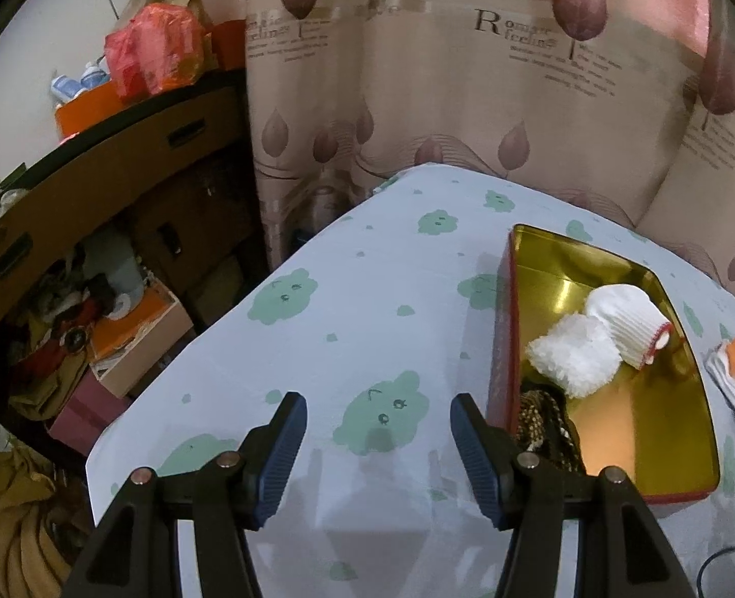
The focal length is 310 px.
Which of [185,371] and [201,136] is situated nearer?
[185,371]

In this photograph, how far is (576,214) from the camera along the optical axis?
395 mm

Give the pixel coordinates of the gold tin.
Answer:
[652, 421]

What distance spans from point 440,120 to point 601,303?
40.5cm

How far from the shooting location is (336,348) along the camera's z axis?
0.715ft

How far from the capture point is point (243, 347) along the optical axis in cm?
21.5

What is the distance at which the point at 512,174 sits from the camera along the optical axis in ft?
1.505

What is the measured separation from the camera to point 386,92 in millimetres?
435

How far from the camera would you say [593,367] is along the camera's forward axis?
152 millimetres

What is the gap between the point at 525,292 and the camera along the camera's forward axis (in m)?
0.260

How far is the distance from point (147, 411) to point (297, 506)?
5.02 inches

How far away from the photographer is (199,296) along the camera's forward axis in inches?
30.57

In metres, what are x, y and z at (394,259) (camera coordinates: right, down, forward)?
(0.025, -0.037, 0.291)

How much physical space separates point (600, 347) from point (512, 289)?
0.238 ft

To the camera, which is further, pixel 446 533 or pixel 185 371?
pixel 185 371

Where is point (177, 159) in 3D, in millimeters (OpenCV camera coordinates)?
(-387, -287, 503)

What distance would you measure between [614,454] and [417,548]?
15.0 centimetres

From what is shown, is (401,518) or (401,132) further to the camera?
(401,132)
